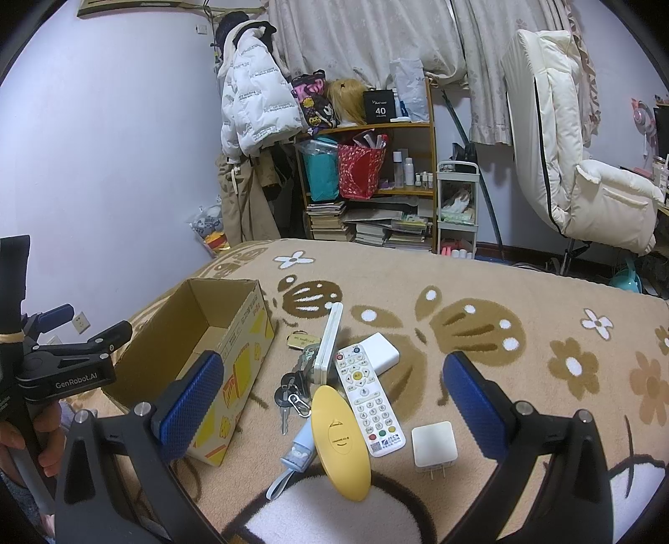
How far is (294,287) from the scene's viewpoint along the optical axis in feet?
1.723

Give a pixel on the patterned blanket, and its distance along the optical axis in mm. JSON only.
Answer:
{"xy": [522, 301], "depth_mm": 386}

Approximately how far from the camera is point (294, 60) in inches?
41.18

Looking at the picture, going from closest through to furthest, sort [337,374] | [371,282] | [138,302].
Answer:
[337,374], [371,282], [138,302]

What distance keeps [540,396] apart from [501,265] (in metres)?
0.359

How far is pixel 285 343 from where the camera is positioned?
402mm

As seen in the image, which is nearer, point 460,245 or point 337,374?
point 337,374

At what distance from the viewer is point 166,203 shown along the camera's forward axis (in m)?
1.151

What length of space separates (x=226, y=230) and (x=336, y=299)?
1.083m

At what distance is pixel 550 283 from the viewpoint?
41.6 cm

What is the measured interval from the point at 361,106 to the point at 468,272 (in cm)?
97.0

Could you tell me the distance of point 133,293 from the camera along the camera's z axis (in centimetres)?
105.6

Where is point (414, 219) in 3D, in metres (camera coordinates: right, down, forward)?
(0.400, -0.291, 1.212)

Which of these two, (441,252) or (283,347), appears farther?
(441,252)

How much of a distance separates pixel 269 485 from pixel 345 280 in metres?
0.402

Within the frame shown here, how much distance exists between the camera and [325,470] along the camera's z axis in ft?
0.736

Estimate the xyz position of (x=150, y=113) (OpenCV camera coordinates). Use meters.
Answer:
(-0.979, -0.886, 0.909)

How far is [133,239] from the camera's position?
102.1 cm
